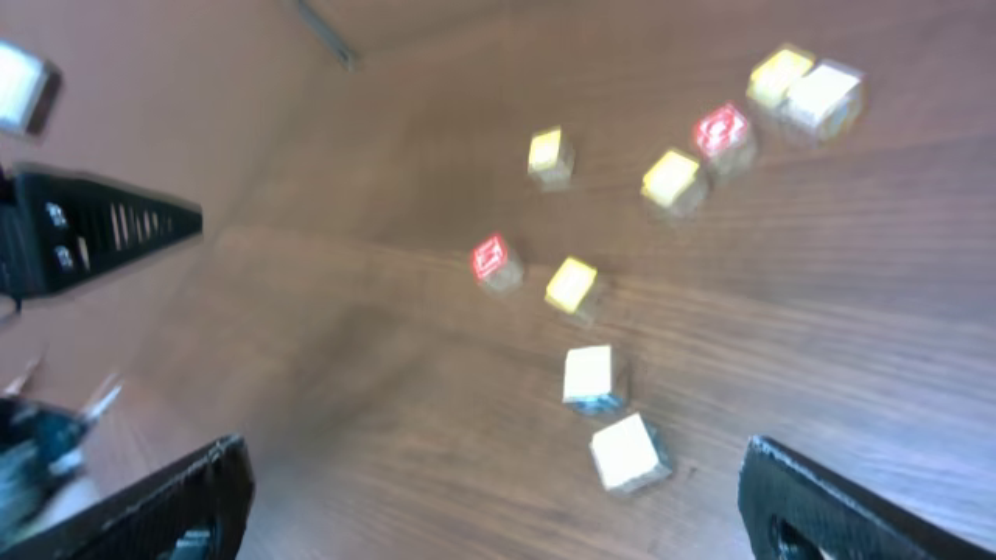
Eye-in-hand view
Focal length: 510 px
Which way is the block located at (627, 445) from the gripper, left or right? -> right
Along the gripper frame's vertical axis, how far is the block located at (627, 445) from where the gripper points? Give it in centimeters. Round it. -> down 13
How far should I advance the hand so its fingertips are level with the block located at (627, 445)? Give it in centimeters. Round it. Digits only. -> 14
